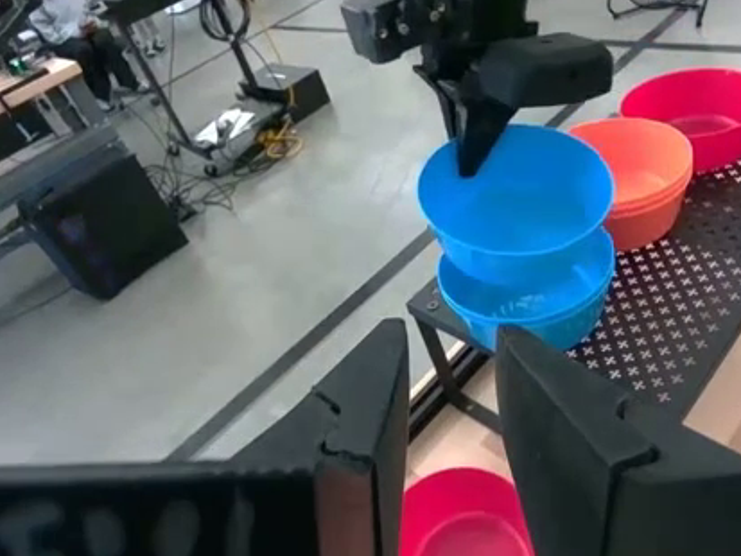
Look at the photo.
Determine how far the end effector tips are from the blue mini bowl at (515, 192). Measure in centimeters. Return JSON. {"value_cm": 32.1}
